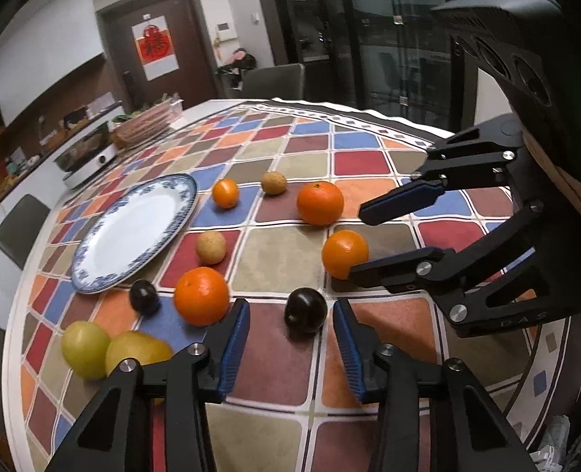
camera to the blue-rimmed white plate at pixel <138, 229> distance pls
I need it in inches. Approximately 10.2 in.
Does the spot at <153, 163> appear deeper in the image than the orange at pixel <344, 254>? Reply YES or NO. YES
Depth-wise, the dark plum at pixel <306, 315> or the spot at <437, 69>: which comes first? The dark plum at pixel <306, 315> is closest.
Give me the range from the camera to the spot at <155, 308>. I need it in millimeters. Around 162 mm.
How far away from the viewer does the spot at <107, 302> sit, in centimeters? I'd say 18.3 cm.
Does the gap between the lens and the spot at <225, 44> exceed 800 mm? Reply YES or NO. YES
